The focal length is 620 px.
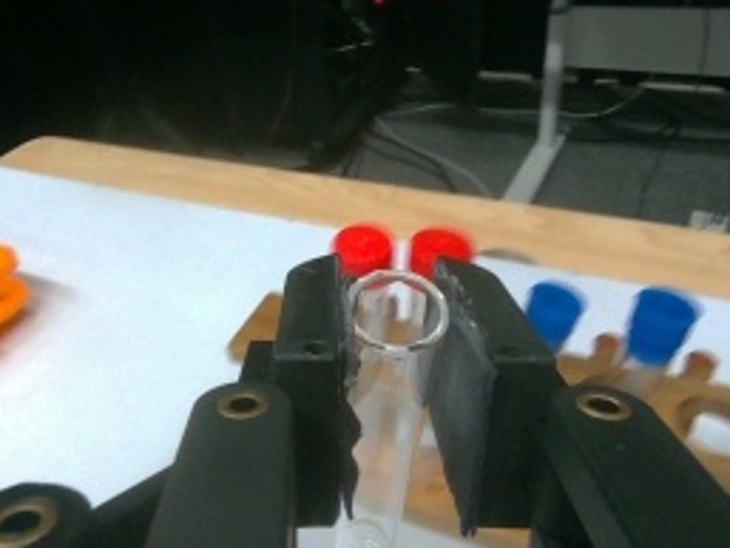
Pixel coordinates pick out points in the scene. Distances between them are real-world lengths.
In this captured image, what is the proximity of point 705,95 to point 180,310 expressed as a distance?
6.483 feet

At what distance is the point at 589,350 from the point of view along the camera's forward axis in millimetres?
335

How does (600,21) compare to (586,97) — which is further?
(586,97)

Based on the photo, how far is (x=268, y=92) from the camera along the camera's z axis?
5.224ft

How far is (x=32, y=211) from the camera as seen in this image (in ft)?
1.647

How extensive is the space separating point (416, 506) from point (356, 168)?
62.42 inches

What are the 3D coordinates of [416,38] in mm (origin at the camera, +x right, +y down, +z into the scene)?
(164, -771, 2035)

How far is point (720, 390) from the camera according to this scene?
197mm

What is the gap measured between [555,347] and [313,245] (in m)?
0.262

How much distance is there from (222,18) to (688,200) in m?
1.196

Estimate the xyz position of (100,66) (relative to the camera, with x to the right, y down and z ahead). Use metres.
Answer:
(-0.671, -0.526, 1.521)

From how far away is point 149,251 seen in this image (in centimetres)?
44.2

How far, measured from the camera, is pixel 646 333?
0.177 meters

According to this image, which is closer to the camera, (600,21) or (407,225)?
(407,225)

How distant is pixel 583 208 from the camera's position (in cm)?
151.9

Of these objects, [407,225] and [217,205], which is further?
[217,205]

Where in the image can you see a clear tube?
(379, 421)

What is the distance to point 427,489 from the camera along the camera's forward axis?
258 millimetres
